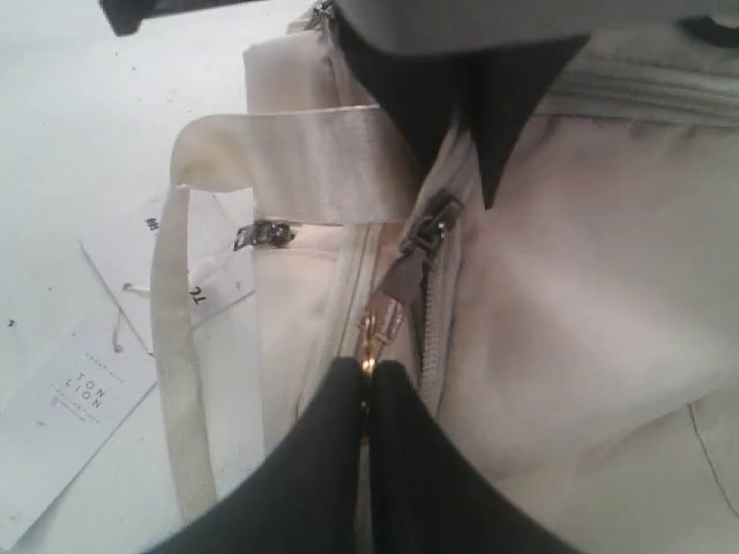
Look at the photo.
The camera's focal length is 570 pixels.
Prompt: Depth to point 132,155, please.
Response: 10.5 inches

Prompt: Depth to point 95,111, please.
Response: 10.6 inches

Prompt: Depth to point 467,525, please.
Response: 2.6 inches

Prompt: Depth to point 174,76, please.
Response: 10.6 inches

